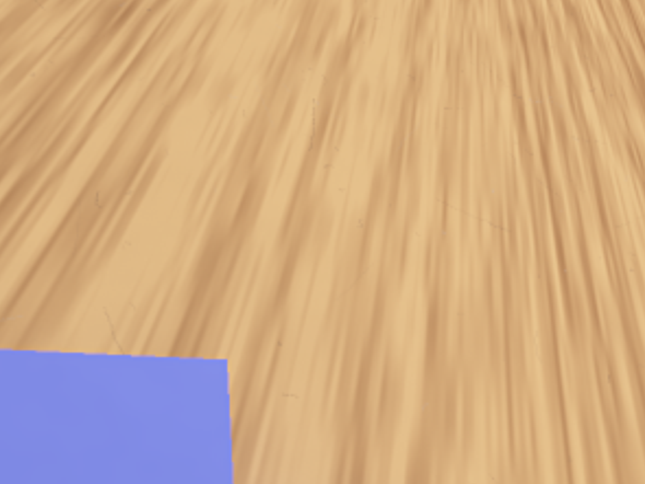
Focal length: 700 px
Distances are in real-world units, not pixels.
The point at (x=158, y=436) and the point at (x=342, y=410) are 0.086 m apart.
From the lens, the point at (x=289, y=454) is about 0.192 m away.
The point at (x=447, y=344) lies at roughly 0.237 m from the camera.
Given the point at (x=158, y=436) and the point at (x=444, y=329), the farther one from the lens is the point at (x=444, y=329).
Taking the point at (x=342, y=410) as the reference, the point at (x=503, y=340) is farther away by 0.039 m.
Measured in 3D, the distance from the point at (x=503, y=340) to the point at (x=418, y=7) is 0.245 m.
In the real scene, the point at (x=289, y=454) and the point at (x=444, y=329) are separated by 0.077 m, point to point.
